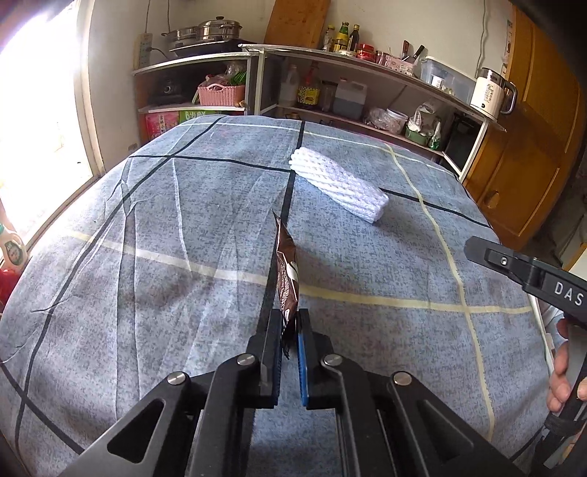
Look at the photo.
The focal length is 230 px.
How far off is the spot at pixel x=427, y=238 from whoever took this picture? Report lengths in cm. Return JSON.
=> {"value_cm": 20.2}
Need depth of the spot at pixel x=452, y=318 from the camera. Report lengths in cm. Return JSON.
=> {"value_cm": 14.4}
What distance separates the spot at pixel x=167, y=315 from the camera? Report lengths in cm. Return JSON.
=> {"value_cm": 12.0}
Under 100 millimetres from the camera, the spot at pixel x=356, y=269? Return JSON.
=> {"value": false}
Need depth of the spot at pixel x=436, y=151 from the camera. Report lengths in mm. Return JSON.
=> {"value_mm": 977}
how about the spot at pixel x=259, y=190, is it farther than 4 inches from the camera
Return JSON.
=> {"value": true}
